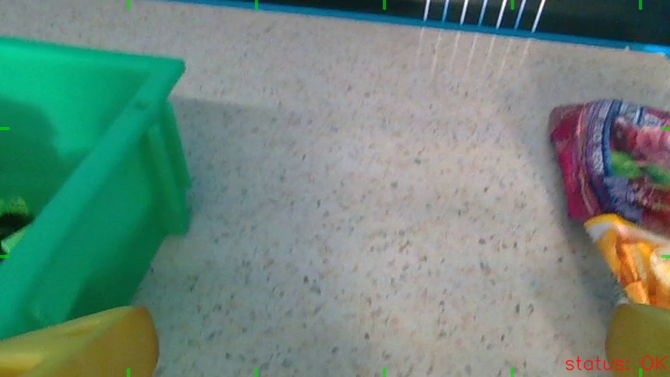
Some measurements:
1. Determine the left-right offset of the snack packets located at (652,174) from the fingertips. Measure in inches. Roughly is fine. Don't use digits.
right: six inches
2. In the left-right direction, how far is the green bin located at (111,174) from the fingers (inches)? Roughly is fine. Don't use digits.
left: three inches
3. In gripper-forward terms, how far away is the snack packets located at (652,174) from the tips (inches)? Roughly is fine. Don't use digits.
six inches
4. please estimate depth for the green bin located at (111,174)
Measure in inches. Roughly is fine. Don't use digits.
six inches
